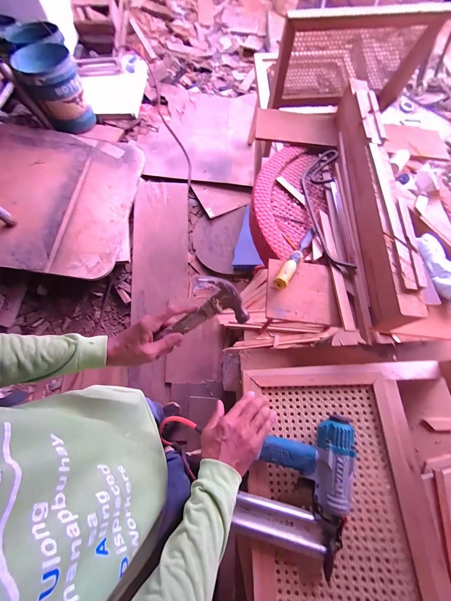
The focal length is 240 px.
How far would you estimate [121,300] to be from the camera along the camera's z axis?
1353 millimetres

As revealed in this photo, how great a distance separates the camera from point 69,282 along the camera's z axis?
1.308 meters

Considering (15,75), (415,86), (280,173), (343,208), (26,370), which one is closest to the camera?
(26,370)

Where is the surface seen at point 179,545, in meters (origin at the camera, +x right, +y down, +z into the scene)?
(-0.060, 0.323, 0.315)

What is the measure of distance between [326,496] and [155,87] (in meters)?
2.478

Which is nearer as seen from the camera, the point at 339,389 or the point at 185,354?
the point at 339,389

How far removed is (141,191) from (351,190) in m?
1.176

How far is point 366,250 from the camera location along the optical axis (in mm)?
519

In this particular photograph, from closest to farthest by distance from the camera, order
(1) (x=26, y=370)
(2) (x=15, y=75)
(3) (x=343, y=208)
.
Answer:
(1) (x=26, y=370), (3) (x=343, y=208), (2) (x=15, y=75)

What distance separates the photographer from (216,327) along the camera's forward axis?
1334 millimetres

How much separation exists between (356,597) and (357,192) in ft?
2.559

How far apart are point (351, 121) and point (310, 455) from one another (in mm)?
842

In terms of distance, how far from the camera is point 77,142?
1375 mm

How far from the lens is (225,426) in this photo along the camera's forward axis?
1.448ft

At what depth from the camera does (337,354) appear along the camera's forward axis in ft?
1.917

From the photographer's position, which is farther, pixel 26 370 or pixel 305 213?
pixel 305 213

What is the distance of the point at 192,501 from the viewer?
1.192 ft

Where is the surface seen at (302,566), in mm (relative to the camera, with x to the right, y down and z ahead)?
(134, 463, 415)

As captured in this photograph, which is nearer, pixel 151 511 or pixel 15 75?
pixel 151 511

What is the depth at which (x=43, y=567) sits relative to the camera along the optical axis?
20.7cm

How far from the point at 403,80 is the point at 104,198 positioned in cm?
140.0

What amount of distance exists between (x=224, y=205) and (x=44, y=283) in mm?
1105

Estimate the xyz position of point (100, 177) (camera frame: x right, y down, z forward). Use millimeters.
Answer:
(-689, -676, 1315)
